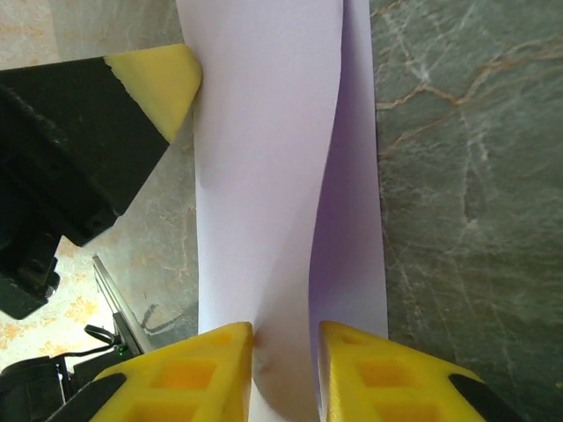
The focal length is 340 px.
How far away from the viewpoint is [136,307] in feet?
1.23

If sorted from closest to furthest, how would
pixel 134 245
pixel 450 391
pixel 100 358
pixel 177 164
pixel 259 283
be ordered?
1. pixel 450 391
2. pixel 259 283
3. pixel 177 164
4. pixel 134 245
5. pixel 100 358

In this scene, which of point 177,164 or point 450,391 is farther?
point 177,164

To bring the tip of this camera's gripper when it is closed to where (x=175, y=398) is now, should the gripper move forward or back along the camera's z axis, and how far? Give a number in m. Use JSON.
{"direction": "back", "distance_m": 0.035}

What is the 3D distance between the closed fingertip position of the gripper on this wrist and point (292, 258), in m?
0.02

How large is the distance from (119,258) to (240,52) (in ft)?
1.19

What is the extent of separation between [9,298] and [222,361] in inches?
3.17

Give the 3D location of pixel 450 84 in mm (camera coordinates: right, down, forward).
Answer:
(31, -23, 65)

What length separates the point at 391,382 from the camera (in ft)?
0.24

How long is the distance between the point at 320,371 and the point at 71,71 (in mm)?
120

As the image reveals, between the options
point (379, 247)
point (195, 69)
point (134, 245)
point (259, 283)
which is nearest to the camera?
point (379, 247)

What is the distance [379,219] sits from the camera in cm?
8.2

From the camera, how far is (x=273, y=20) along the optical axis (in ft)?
0.33

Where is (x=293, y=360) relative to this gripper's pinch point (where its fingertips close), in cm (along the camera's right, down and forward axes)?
(0.2, 0.9, 0.6)

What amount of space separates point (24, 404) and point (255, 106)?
1.284ft

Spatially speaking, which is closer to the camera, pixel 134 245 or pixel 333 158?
pixel 333 158

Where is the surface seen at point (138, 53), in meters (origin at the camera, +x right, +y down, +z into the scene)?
(-0.052, -0.055, 0.120)

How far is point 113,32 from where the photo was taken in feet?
0.83

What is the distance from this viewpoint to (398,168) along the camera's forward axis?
0.08 m

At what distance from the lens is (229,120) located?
5.05 inches

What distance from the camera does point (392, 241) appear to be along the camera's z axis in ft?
0.27

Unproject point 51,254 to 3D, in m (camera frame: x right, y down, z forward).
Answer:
(-0.087, 0.017, 0.127)

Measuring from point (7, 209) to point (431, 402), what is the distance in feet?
0.42

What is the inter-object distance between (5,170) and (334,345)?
0.12 m

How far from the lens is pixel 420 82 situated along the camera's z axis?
0.07 meters

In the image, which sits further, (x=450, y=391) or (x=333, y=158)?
(x=333, y=158)

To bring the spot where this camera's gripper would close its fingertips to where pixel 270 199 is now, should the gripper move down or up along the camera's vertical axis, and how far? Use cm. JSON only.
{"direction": "up", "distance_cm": 3.8}
